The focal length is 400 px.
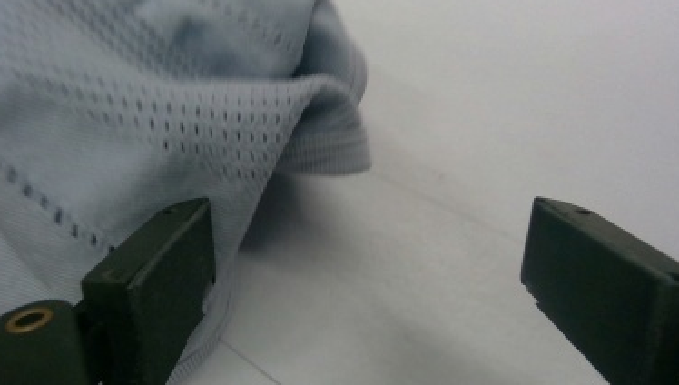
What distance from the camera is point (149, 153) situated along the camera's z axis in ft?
0.29

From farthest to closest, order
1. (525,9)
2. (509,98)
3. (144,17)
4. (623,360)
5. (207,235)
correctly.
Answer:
(525,9) > (509,98) > (144,17) > (207,235) > (623,360)

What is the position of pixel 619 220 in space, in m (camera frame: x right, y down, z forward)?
(0.115, 0.012, 0.163)

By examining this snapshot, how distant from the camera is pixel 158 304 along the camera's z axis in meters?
0.07

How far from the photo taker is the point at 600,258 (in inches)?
2.92

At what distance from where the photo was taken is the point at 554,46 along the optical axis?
9.21 inches

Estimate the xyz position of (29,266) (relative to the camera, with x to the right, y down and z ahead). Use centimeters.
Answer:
(-7.3, 1.7, 9.0)

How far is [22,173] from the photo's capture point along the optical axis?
96mm

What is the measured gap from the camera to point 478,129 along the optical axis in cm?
19.5

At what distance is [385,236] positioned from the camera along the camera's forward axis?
16.2 cm

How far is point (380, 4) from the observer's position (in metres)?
0.27

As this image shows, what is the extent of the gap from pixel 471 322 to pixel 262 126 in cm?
10.2

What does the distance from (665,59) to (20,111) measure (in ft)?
0.98

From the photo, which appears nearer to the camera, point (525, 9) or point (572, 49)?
point (572, 49)

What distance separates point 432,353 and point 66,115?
0.13m

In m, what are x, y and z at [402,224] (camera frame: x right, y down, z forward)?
(0.026, 0.013, 0.165)

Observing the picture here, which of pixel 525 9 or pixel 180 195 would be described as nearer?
pixel 180 195

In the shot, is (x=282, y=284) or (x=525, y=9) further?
(x=525, y=9)

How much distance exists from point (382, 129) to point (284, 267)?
3.38 inches

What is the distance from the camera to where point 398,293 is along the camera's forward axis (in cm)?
14.7

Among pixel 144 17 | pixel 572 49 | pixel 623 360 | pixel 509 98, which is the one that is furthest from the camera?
pixel 572 49

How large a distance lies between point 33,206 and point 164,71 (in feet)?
0.17
